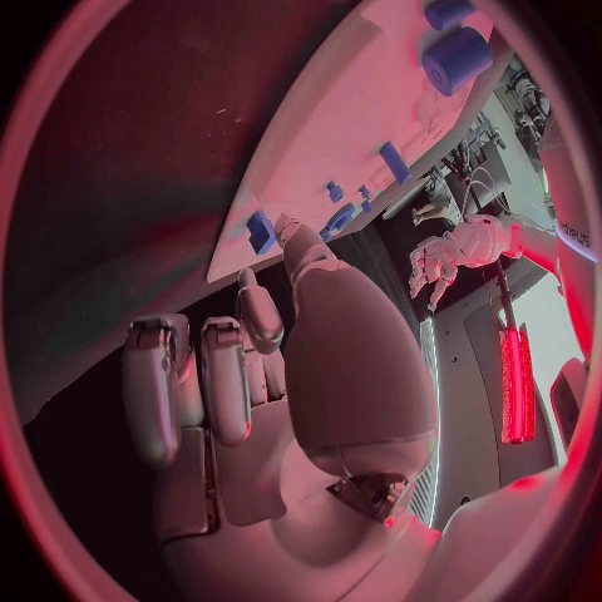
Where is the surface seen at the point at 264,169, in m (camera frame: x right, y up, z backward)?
(-0.020, 0.065, -0.092)

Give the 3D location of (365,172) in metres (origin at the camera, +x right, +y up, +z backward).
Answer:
(0.090, 0.134, -0.185)

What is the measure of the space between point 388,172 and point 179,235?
0.971ft

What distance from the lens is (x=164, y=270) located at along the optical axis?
0.375 feet

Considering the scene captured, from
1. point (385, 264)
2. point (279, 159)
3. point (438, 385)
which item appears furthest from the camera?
point (385, 264)

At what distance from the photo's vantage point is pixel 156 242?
8.7 cm

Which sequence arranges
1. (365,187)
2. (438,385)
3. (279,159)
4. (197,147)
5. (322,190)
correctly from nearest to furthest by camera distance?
(197,147), (279,159), (322,190), (365,187), (438,385)

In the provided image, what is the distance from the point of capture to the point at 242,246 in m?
0.175

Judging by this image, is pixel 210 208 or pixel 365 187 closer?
pixel 210 208

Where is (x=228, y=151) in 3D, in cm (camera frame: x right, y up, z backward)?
(-3.8, 6.7, -7.6)

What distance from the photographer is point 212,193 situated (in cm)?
9.4

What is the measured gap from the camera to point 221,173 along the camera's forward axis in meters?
0.086

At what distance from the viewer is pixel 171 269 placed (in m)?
0.120

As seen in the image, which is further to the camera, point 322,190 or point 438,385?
point 438,385

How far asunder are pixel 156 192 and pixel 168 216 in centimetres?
2.0

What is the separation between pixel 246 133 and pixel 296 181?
0.049 meters

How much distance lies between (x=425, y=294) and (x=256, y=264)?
330.7 centimetres

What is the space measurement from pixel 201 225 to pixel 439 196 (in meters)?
1.990

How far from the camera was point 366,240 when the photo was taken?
68.81 inches

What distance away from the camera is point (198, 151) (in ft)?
0.207

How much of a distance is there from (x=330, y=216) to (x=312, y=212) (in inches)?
2.92

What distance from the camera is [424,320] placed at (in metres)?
2.614
